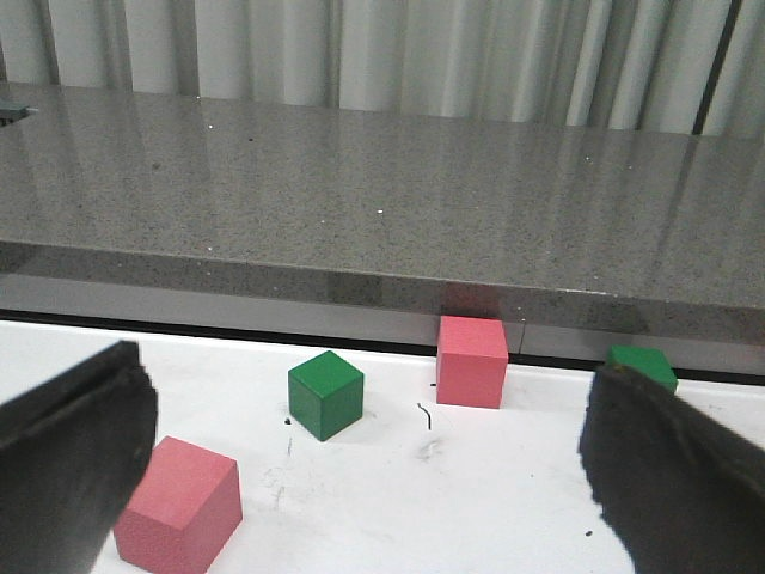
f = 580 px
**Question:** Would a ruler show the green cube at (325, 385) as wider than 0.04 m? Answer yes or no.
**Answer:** yes

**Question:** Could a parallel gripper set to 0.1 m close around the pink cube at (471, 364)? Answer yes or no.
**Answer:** yes

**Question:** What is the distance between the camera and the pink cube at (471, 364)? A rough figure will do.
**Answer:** 0.53 m

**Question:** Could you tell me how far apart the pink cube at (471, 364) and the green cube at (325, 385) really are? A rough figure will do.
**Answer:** 0.13 m

